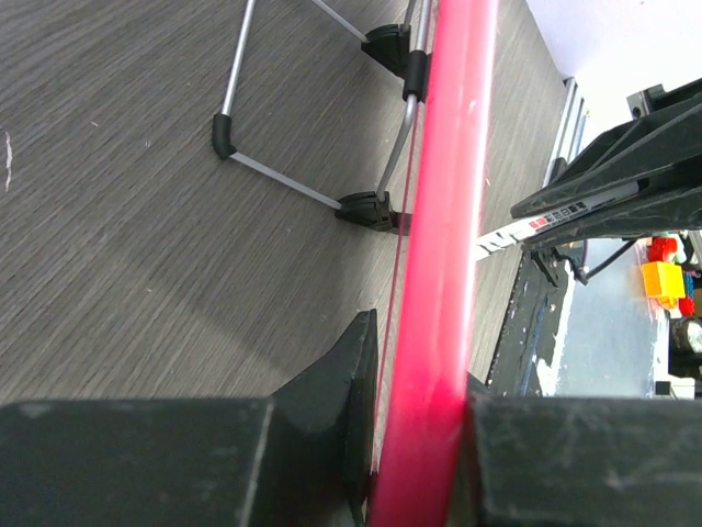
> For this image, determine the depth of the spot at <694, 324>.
~296.4 centimeters
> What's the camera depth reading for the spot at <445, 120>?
~6.8 centimeters
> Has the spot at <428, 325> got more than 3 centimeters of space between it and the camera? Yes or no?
Yes
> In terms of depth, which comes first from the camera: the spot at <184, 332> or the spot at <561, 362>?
The spot at <184, 332>
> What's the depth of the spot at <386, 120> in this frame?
~40.1 centimeters
